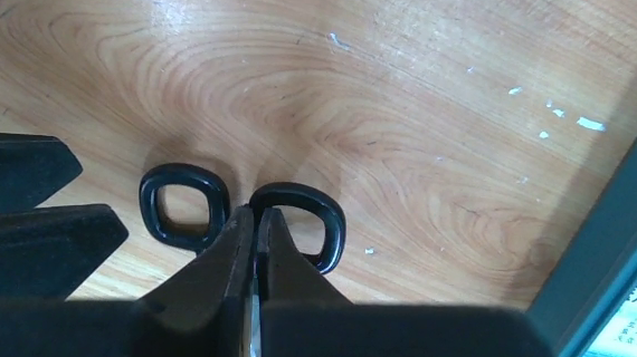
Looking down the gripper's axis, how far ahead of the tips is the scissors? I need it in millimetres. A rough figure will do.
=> Close to 9 millimetres.
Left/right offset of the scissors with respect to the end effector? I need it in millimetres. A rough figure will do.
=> Estimate: 7 millimetres right.
